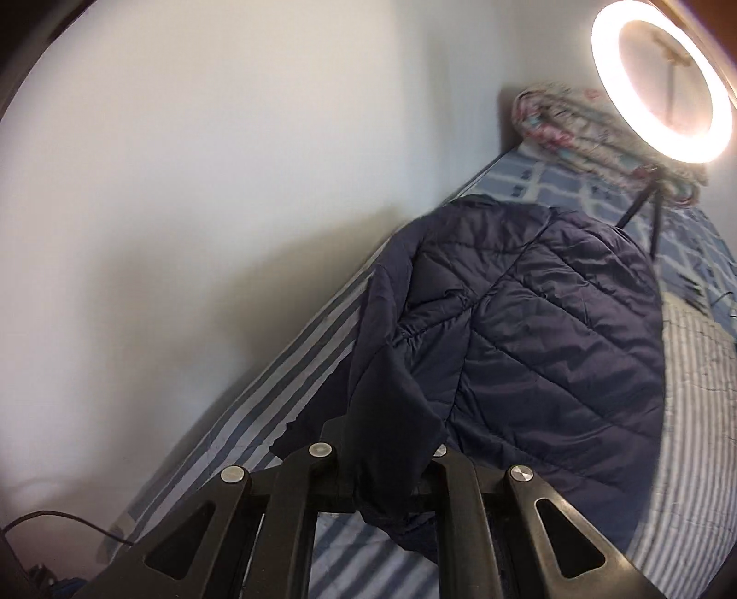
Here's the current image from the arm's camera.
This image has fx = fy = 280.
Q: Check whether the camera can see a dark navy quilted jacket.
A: yes
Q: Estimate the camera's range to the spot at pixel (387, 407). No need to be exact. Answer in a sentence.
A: The distance between the lens and the spot at pixel (387, 407) is 8cm.
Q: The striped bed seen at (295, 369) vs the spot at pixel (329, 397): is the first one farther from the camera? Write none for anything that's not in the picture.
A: yes
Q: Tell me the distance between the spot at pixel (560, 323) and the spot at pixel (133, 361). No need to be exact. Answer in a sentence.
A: The estimated distance from the spot at pixel (133, 361) to the spot at pixel (560, 323) is 44cm.
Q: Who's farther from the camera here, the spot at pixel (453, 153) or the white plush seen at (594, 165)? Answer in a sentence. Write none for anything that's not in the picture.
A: none
